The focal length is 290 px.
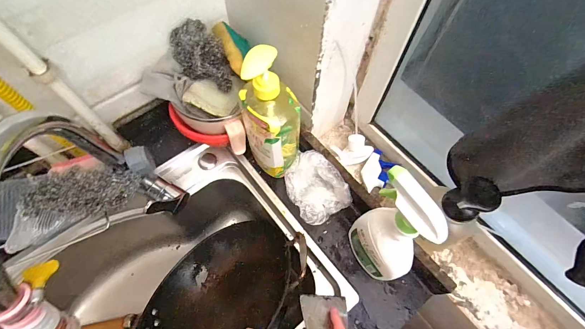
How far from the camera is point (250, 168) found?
0.553 m

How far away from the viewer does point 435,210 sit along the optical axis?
28.8cm

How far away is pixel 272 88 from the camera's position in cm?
38.1

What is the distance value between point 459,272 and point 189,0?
2.154 ft

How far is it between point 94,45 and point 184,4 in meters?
0.156

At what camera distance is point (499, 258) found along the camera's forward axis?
49.8cm

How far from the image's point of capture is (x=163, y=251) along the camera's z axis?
26.88 inches

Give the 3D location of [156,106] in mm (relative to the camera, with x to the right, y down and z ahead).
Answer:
(-276, -116, 578)

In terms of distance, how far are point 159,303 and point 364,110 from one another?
571 mm

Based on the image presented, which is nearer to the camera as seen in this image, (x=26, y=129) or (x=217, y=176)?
(x=26, y=129)

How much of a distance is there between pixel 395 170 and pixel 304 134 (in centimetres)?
27.2

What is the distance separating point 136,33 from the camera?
0.463 meters

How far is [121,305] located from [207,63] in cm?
55.3

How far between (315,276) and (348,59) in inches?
14.35

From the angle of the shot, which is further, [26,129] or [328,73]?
[328,73]

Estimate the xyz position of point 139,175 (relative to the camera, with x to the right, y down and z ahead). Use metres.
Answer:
(-0.214, 0.015, 0.397)

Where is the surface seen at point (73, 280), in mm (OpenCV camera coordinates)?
(-466, 247, 600)

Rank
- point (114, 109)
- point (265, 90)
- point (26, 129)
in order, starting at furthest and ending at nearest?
point (114, 109) → point (265, 90) → point (26, 129)

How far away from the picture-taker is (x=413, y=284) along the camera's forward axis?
1.591ft

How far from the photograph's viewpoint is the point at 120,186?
0.372m

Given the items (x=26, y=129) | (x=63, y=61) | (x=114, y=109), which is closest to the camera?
(x=26, y=129)

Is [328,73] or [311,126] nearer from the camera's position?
[328,73]

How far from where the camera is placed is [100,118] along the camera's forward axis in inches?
20.81
